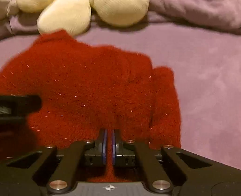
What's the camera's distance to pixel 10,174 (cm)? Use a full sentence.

Measured from the camera, pixel 10,174 is 5.5 centimeters away.

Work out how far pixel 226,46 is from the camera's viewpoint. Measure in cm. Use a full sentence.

The camera is separated from pixel 226,46 by 35.5 centimeters.

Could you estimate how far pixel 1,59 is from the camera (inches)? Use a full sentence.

Pixel 1,59 sits 15.5 inches from the camera.

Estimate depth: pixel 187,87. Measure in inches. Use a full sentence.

The distance from the camera to pixel 187,87 is 10.3 inches.

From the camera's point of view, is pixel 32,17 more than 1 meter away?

no

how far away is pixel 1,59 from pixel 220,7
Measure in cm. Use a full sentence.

The real-world distance between pixel 220,7 and pixel 1,59 is approximately 64.4 centimeters.

